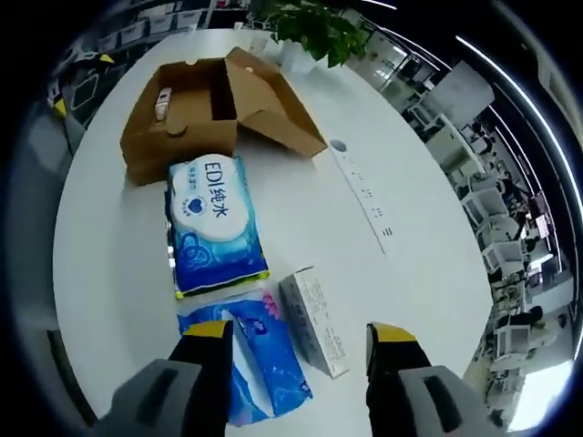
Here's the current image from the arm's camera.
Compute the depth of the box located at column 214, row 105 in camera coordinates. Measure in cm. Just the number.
30.4
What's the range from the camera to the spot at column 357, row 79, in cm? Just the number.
76.3
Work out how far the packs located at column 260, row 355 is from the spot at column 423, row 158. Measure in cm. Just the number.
77.3
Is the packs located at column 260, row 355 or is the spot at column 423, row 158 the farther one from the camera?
spot at column 423, row 158
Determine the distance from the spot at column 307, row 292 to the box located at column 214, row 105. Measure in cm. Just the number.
39.4
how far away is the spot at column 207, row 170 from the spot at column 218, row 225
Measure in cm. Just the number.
6.9
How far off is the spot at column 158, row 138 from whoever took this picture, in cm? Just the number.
15.6
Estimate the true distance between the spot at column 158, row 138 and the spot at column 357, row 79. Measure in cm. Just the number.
105.9
